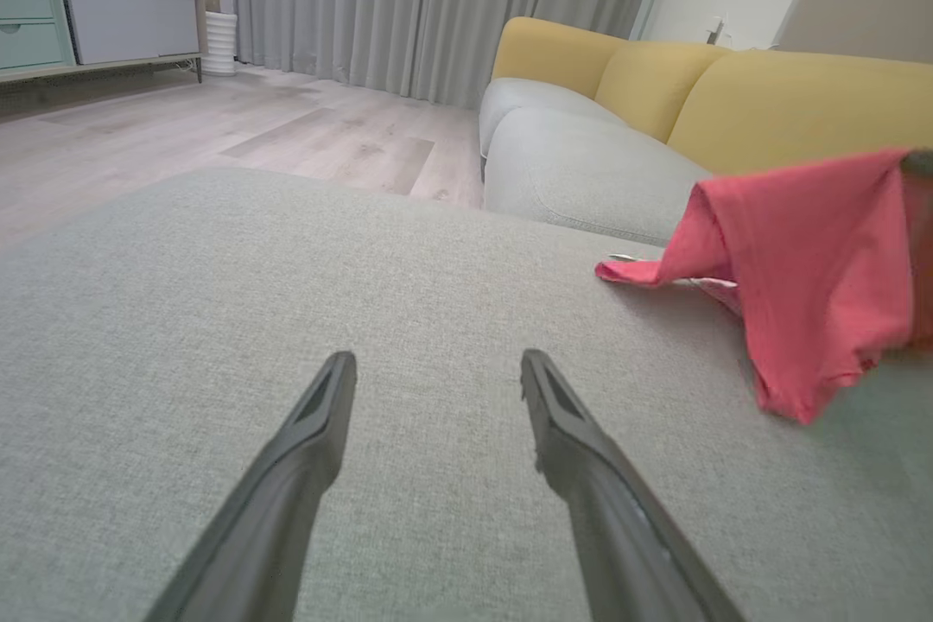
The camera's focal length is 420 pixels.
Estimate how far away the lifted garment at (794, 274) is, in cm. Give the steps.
Real size ≈ 13.5 cm
Edge pixels: (746, 176), (848, 385)
Apparent size = √((848 - 746)² + (385 - 176)²) = 233 px
Depth = focal length · real size / apparent size = 420 · 13.5 / 233 = 24.3 cm
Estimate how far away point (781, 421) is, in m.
0.243
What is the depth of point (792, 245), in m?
0.248
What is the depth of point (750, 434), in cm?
23.0
